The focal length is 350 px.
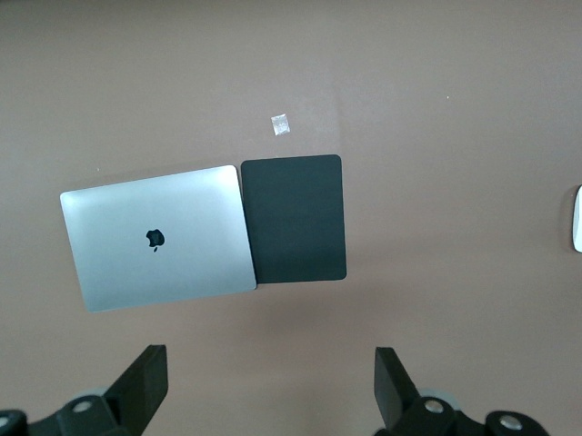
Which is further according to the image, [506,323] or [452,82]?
[506,323]

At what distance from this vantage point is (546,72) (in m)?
0.53

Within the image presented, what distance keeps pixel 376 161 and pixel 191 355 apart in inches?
18.29

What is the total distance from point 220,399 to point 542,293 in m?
0.58

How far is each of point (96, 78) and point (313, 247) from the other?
0.45 m

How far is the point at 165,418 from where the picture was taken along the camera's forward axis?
25.37 inches

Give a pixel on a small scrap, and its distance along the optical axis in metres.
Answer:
(280, 123), 0.563 metres

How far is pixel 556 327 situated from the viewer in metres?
0.59

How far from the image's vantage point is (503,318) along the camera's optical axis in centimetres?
59.0

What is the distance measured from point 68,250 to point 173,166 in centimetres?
24.1

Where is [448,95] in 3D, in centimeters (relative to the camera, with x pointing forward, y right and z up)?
(54.5, 24.1, 19.6)

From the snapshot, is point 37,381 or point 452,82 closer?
point 452,82

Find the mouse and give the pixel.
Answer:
(577,219)

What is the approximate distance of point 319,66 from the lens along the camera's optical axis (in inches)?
21.57

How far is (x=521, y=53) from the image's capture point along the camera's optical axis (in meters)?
0.53

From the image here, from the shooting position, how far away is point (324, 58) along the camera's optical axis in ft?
1.79

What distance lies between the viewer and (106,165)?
0.58 m

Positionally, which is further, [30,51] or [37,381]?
[37,381]

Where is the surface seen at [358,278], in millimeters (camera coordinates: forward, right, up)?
(591, 109, -95)
